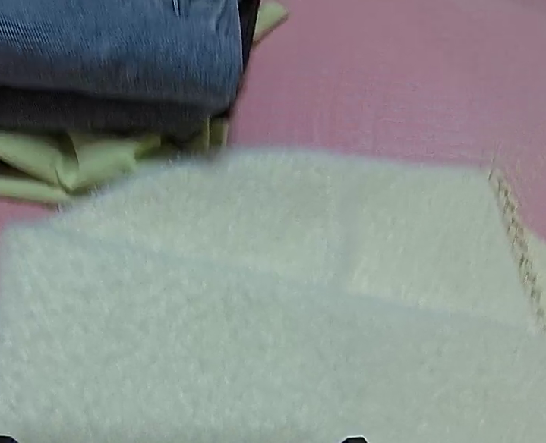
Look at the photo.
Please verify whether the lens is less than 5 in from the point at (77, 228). No
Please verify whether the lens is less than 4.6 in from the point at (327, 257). No
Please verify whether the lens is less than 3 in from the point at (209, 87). No
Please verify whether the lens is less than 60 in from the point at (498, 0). Yes
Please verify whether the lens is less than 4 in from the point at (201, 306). No
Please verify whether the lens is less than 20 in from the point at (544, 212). Yes
